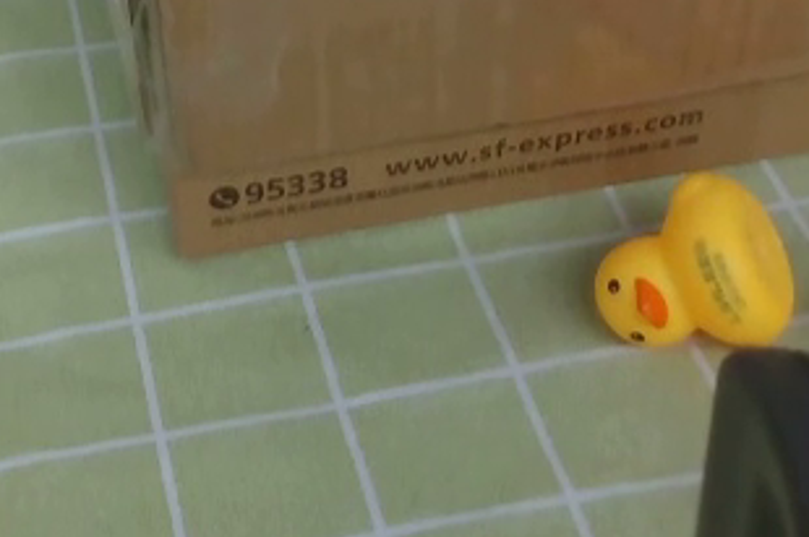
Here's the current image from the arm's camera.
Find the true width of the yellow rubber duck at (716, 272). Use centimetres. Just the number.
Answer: 4.8
